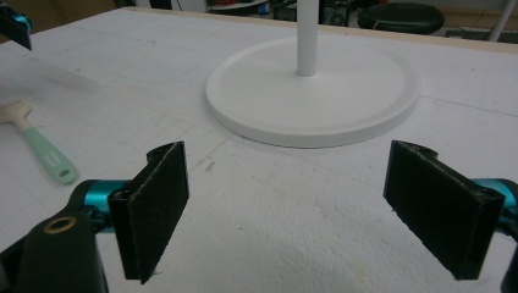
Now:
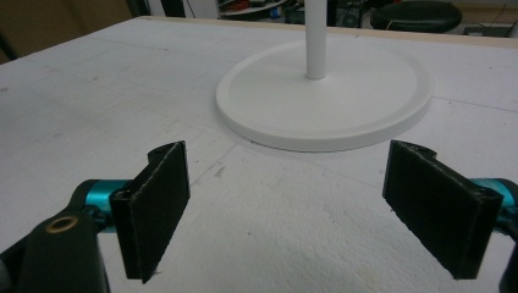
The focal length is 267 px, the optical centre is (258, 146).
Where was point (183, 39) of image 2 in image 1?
[171, 32]
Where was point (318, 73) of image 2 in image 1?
[308, 70]
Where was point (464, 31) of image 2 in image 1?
[446, 33]
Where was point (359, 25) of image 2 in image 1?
[346, 23]
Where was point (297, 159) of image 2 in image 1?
[288, 154]
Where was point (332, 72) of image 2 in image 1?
[323, 69]
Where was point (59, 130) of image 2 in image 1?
[39, 122]
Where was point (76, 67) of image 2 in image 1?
[57, 57]
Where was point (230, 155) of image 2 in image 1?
[220, 150]
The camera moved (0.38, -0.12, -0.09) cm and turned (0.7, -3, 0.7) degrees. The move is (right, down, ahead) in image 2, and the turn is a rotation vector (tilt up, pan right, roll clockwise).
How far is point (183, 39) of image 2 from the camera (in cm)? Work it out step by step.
In image 1: (171, 32)
Lens distortion: small
With the camera's turn undone = (171, 32) rotated by (-0.7, 3, -0.7) degrees = (185, 39)
Disparity in x = 185 - 183 = 2 px, too small to triangulate
Estimated depth ≈ 47.5 cm
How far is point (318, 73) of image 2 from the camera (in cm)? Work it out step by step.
In image 1: (308, 70)
Lens distortion: small
With the camera's turn undone = (308, 70) rotated by (-0.7, 3, -0.7) degrees = (322, 72)
Disparity in x = 322 - 318 = 4 px, too small to triangulate
Estimated depth ≈ 25.8 cm
